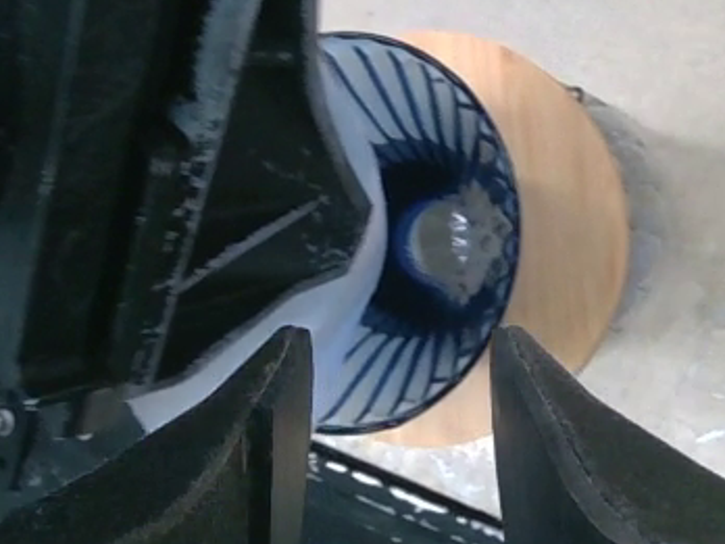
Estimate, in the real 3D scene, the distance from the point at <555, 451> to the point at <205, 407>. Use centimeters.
Roughly 4.2 centimeters.
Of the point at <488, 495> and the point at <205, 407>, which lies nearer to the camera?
The nearer one is the point at <205, 407>.
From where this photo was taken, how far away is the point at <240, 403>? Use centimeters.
Depth: 10.7 centimeters.
